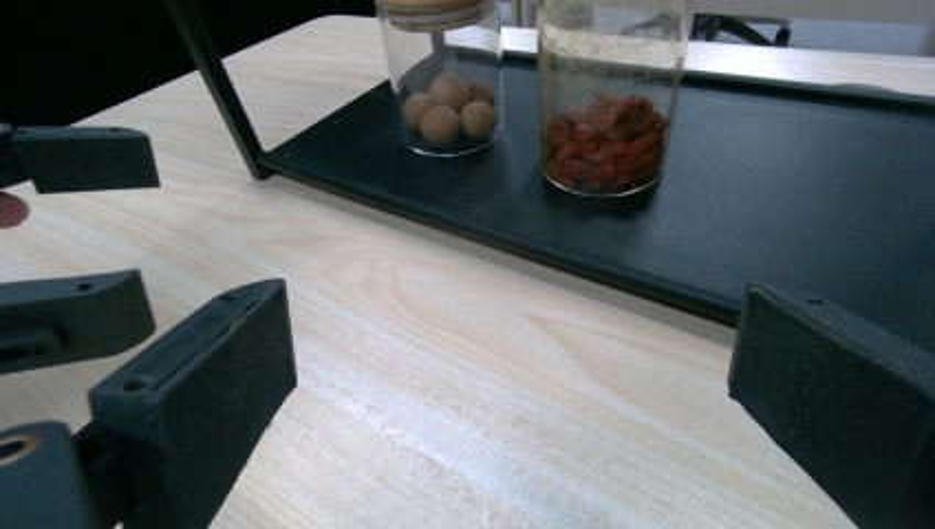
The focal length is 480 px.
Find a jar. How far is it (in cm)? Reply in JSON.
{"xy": [611, 40], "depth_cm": 18.9}
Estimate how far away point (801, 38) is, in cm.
196.1
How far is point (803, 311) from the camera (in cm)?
7.8
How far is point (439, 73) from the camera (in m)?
0.247
